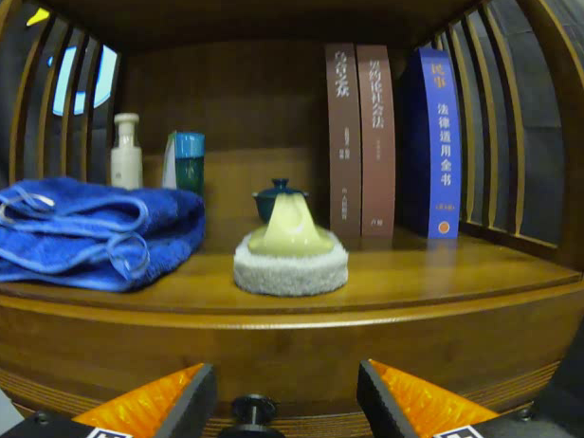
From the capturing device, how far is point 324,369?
15.3cm

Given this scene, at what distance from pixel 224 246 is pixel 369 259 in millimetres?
139

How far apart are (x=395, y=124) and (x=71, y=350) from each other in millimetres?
480

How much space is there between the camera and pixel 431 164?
31.7 centimetres

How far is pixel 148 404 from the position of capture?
8.7 centimetres

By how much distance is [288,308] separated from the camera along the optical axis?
6.24 inches

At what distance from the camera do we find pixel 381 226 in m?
0.341

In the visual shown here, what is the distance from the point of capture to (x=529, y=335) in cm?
15.8

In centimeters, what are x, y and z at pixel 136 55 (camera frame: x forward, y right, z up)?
(44.3, -28.0, 35.4)

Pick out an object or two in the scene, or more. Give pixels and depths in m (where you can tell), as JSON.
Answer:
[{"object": "small dark teal lidded pot", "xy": [264, 207]}, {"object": "teal cylindrical container", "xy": [188, 160], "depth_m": 0.355}, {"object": "small cream-coloured bottle", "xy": [126, 152], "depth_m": 0.354}, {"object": "folded blue terry towel", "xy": [88, 233], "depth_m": 0.172}]

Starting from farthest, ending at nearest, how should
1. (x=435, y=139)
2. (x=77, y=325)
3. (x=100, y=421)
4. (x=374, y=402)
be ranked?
1. (x=435, y=139)
2. (x=77, y=325)
3. (x=374, y=402)
4. (x=100, y=421)

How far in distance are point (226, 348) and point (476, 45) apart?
1.479 ft

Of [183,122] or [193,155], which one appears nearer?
[193,155]

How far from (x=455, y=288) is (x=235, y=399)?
155mm

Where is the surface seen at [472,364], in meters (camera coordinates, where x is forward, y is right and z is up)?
(0.159, 0.122, -0.108)

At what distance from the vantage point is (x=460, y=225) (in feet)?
1.206

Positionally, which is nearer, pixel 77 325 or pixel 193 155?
pixel 77 325

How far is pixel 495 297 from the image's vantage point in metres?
0.163
